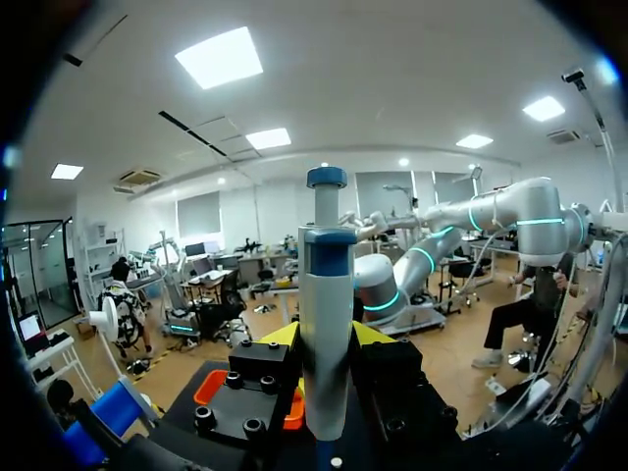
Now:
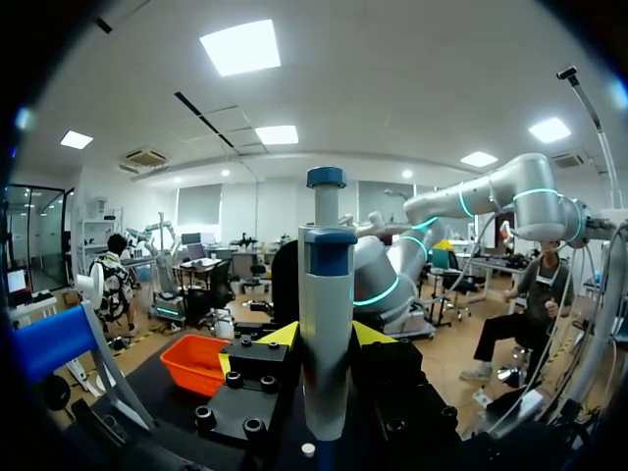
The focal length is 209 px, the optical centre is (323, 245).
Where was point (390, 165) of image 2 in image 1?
[386, 155]
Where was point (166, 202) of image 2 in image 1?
[165, 216]
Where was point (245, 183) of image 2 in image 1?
[242, 188]
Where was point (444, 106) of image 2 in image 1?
[435, 94]
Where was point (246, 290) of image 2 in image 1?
[256, 296]
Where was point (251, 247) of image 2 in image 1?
[256, 252]
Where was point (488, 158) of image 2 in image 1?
[483, 139]
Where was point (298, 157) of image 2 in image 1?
[293, 157]
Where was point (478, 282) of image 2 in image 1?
[484, 264]
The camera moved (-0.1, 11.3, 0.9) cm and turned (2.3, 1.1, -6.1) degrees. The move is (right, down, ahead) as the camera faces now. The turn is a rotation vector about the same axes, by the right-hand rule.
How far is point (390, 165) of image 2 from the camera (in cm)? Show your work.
Match in image 1: (386, 155)
Lens distortion: too large to triangulate
Depth by eye ≈ 387.1 cm
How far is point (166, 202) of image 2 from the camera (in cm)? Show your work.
Match in image 1: (165, 216)
Lens distortion: too large to triangulate
Depth by eye ≈ 473.5 cm
